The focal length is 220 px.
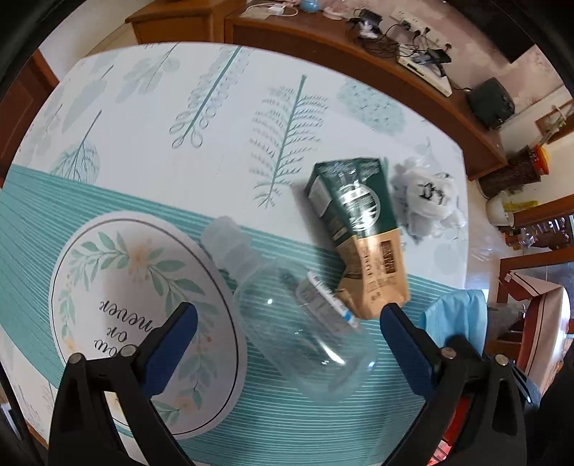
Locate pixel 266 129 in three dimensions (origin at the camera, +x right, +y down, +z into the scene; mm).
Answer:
(-16, -96, 169)

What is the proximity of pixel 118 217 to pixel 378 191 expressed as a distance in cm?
19.7

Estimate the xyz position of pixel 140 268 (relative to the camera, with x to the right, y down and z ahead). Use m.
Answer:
(-0.107, 0.019, 0.136)

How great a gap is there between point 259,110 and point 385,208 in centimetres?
13.6

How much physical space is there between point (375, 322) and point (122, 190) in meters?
0.23

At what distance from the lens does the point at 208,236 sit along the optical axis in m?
0.14

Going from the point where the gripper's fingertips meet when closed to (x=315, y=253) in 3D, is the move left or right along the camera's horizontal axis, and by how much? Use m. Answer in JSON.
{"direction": "right", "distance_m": 0.022}

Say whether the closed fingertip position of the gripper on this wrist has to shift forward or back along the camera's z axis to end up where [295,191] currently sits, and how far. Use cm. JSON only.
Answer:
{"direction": "forward", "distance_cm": 3.5}

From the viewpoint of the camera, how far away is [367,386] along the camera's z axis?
15.3 centimetres

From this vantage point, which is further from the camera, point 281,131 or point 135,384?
point 281,131

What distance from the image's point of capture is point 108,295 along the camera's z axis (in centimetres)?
12.8

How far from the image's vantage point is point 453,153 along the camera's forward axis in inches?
8.51

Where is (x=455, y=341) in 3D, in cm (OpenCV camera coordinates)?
(12.8, 7.4, 11.7)

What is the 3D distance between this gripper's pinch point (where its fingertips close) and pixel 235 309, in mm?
39

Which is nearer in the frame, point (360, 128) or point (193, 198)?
point (193, 198)

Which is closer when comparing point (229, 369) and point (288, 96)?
point (229, 369)

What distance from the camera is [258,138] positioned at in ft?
0.55

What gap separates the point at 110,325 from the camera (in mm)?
124

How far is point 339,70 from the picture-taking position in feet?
2.58

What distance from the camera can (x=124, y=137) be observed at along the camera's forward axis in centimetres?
14.6

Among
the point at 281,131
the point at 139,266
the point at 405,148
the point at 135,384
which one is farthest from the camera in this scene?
the point at 405,148

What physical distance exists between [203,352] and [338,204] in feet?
0.45

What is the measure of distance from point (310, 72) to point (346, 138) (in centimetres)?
9.7

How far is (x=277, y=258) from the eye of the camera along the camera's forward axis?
15.6 centimetres

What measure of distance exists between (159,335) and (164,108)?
0.635 ft

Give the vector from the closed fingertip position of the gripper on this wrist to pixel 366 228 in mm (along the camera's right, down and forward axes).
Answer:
(51, -44, 3)

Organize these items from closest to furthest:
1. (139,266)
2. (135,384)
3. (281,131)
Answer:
(135,384)
(139,266)
(281,131)
